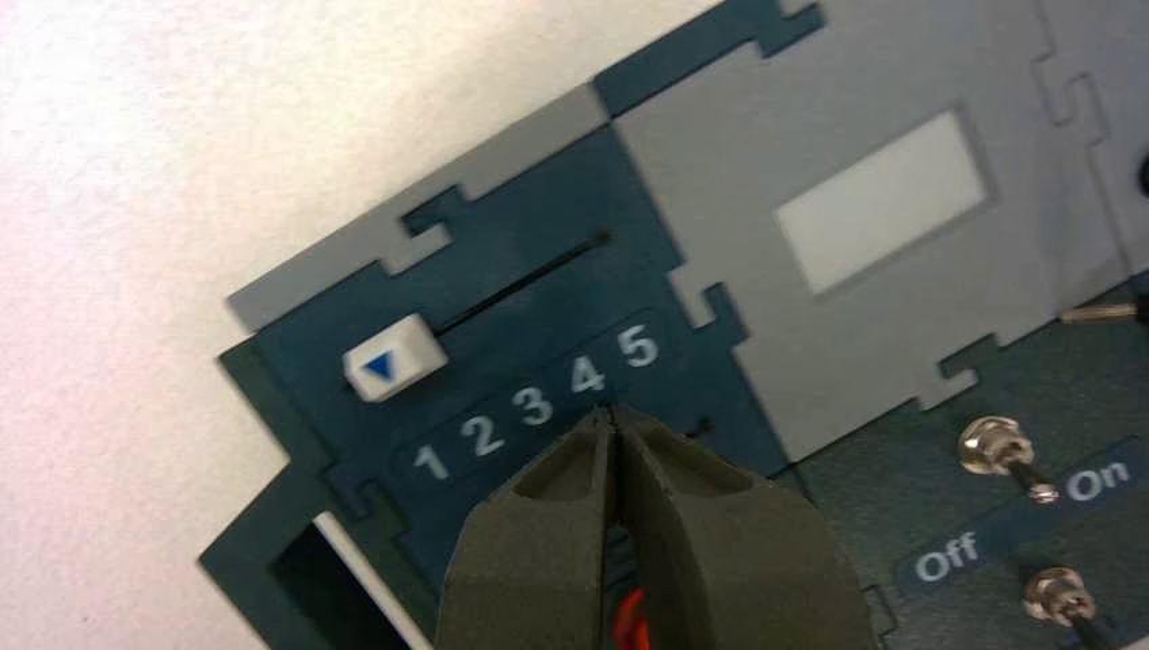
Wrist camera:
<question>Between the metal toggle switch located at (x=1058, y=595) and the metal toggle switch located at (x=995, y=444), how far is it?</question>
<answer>0.053 metres</answer>
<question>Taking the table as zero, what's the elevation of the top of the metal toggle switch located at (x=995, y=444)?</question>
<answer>0.110 metres</answer>
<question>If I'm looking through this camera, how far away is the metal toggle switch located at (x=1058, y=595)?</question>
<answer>0.164 metres</answer>
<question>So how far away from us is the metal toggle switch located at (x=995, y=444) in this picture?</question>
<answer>0.152 metres</answer>
